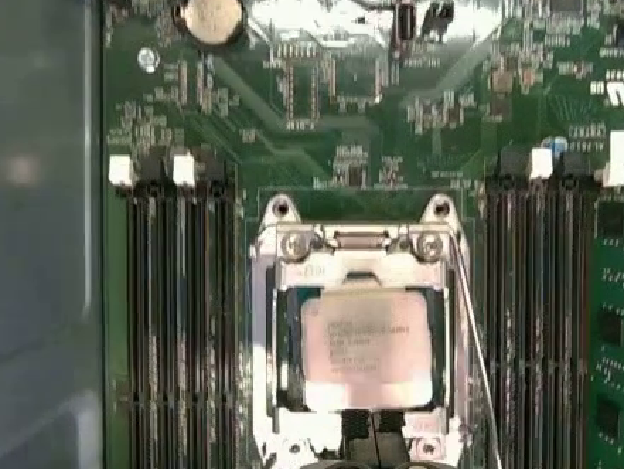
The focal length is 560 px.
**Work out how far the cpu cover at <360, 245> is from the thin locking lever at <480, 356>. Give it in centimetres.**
Roughly 5.7 cm.

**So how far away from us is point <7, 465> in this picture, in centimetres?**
Roughly 15.2 cm.

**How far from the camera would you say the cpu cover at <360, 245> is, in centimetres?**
Roughly 19.0 cm.

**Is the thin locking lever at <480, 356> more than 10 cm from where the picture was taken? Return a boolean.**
True

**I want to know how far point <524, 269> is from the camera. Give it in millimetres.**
Roughly 191 mm.

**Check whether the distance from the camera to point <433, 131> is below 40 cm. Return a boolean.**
True

